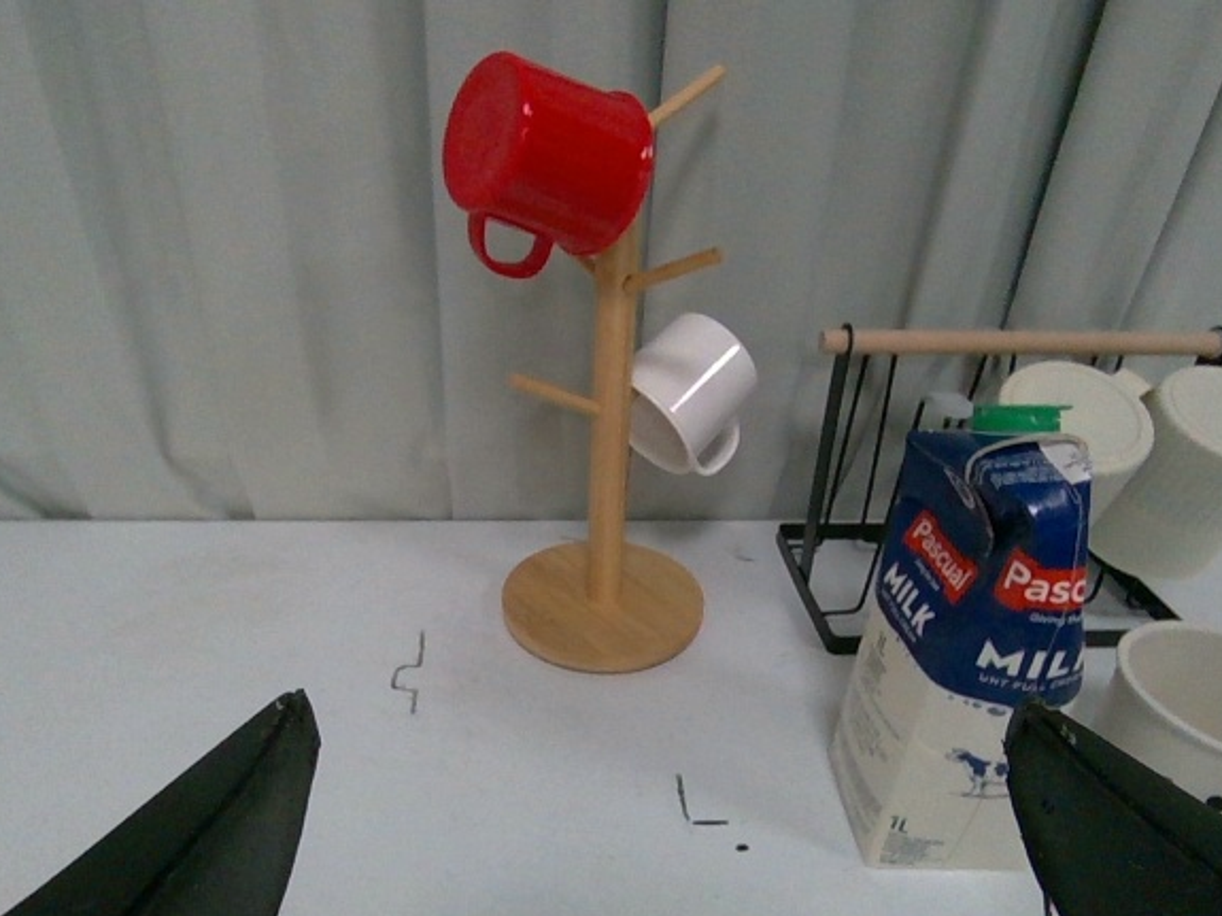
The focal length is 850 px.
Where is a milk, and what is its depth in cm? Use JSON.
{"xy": [970, 640], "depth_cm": 30.4}
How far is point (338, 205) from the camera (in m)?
0.47
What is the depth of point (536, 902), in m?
0.36
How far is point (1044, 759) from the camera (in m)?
0.09
